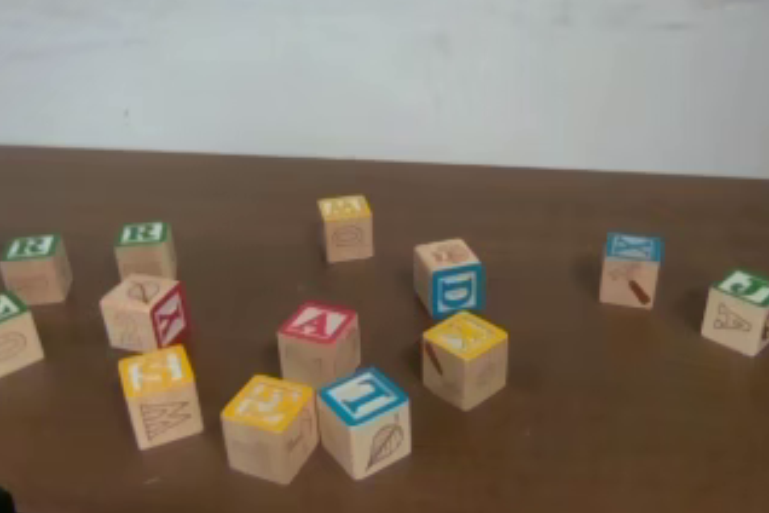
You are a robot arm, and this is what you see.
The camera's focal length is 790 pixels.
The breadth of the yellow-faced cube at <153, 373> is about 2.9 cm.
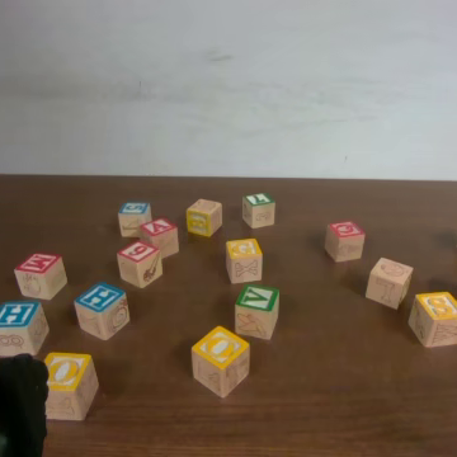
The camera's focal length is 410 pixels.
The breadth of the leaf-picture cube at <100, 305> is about 4.6 cm.
